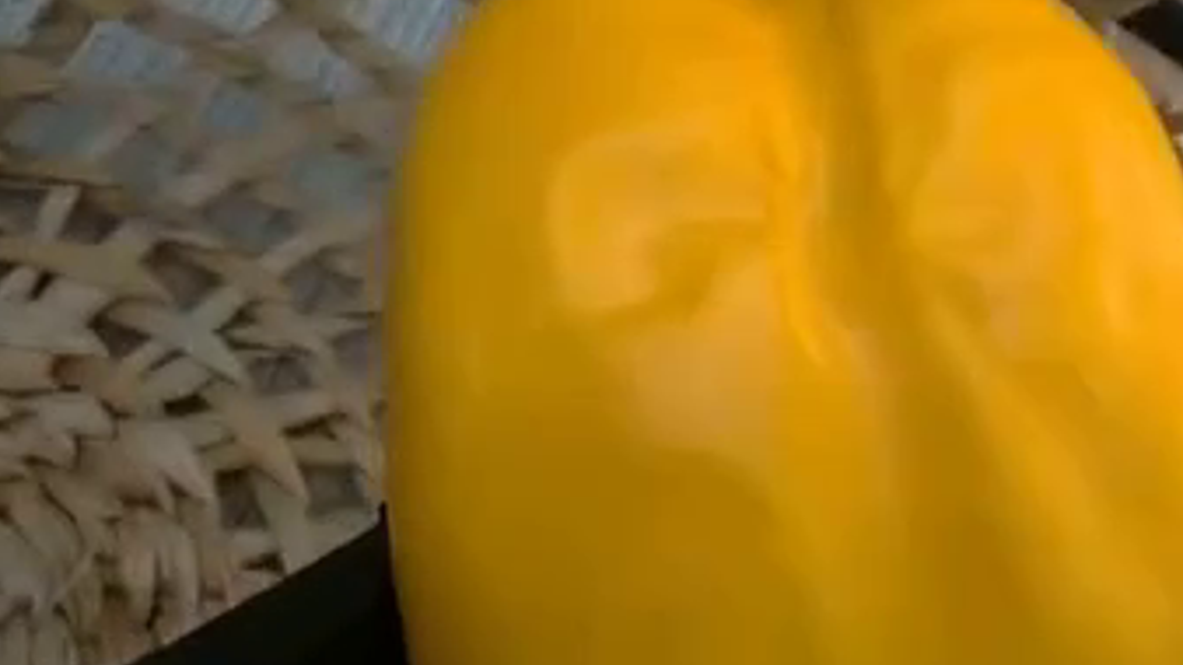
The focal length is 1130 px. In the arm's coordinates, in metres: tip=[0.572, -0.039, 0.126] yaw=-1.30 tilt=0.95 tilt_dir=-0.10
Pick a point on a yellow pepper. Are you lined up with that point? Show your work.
Yellow pepper: pixel (838, 379)
Spot straight below the gripper: (814, 539)
Offset right in the image ≈ -0.019 m (measured parallel to the ground, though from here the point appears right of the landing spot)
Offset up in the image ≈ -0.003 m
Image right, in the arm's axes = (cos(yaw), sin(yaw)) = (cos(-1.30), sin(-1.30)) = (0.267, -0.964)
Image up, in the arm's axes = (-sin(yaw), cos(yaw)) = (0.964, 0.267)
Move = offset right × image right + offset up × image up = -0.019 × (0.267, -0.964) + (-0.003) × (0.964, 0.267) = (-0.008, 0.018) m
Target = tip + move = (0.572, -0.039) + (-0.008, 0.018) = (0.564, -0.021) m
Length of the move = √((-0.008)² + 0.018²) = 0.01970 m
Lined up (within 0.02 m)? 0.01970 < 0.02, so yes
